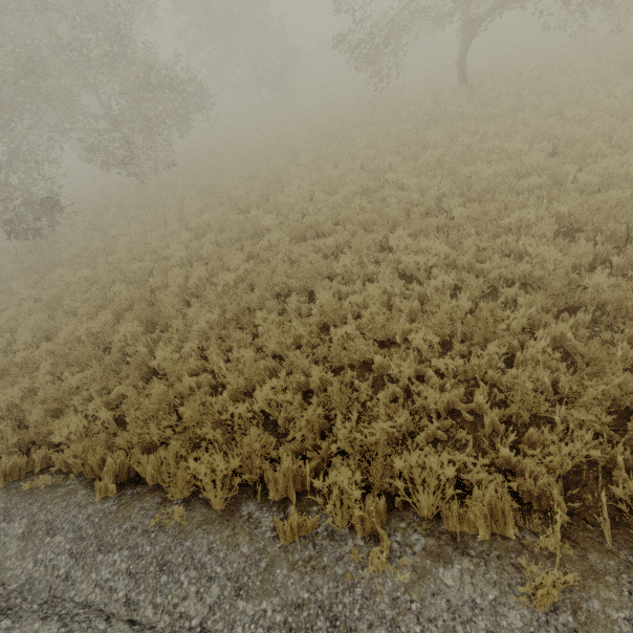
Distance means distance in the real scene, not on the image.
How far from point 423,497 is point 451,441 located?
111 cm

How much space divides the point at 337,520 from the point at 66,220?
2115 cm

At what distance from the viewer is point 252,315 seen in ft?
24.4

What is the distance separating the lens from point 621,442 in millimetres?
3285

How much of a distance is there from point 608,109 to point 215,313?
1177 centimetres

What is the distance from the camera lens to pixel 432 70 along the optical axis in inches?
766

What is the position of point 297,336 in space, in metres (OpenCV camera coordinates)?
(-0.36, 0.37, 6.31)

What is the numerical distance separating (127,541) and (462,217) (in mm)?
7678

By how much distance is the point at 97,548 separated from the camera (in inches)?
162

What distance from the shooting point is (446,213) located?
8254 mm

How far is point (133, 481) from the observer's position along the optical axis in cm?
509

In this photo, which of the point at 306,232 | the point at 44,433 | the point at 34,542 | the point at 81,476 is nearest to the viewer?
the point at 34,542

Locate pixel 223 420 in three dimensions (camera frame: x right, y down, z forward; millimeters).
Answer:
(-1523, 1713, 5575)

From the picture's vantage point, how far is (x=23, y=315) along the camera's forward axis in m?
10.3

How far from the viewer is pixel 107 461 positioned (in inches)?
200

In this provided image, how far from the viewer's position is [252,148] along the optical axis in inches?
712

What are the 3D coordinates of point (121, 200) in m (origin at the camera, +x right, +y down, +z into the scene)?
(-10.56, -6.30, 18.31)

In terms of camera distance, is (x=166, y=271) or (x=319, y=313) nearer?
(x=319, y=313)

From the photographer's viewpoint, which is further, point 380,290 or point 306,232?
point 306,232

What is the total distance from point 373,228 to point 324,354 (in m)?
4.02

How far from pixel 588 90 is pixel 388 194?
7.70 m

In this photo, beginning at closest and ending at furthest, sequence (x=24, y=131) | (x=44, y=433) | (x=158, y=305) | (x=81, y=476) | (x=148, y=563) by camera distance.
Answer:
1. (x=148, y=563)
2. (x=81, y=476)
3. (x=44, y=433)
4. (x=158, y=305)
5. (x=24, y=131)

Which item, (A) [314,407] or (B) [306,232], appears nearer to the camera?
(A) [314,407]
